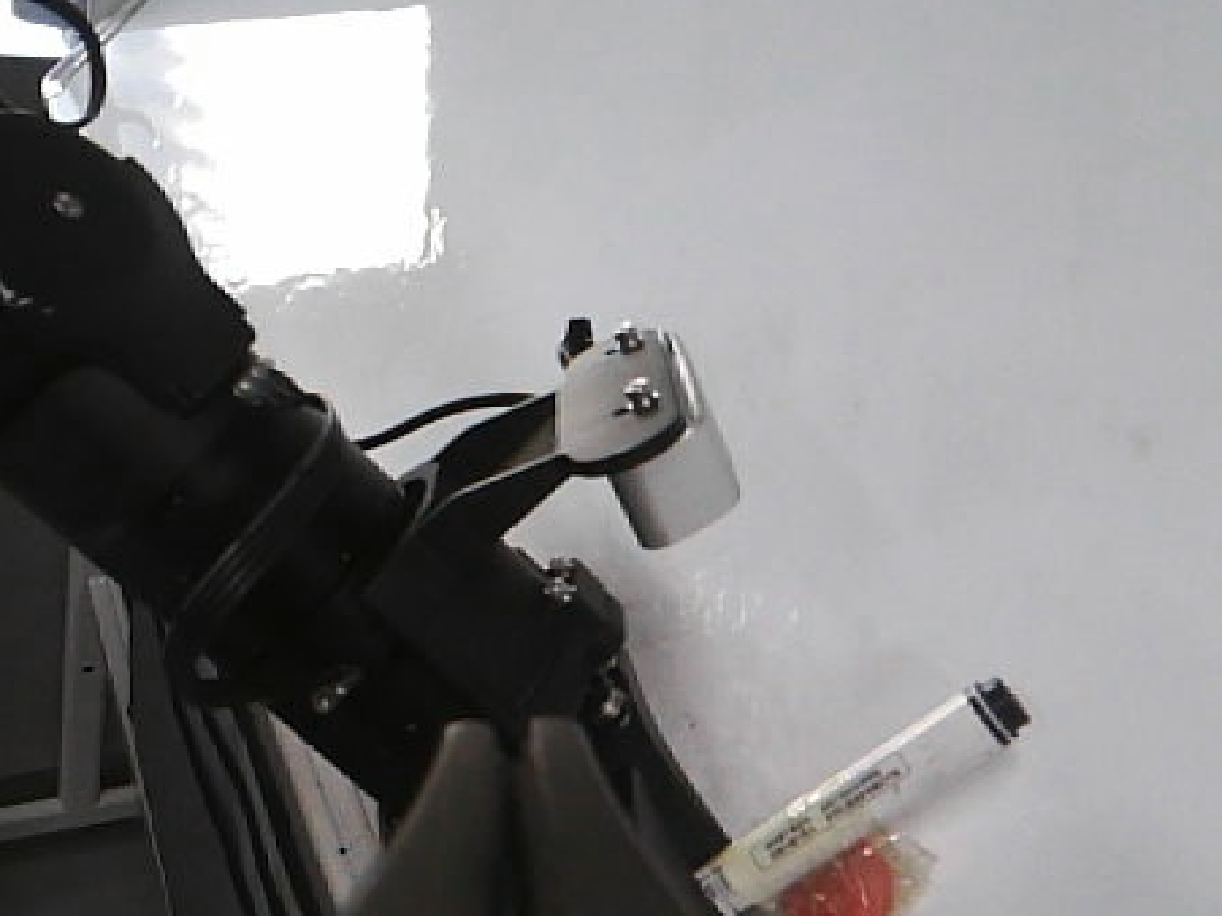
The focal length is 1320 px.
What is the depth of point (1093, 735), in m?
0.302
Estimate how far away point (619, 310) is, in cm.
45.0
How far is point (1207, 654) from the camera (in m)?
0.296
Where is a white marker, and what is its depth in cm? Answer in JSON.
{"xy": [974, 727], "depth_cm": 31.8}
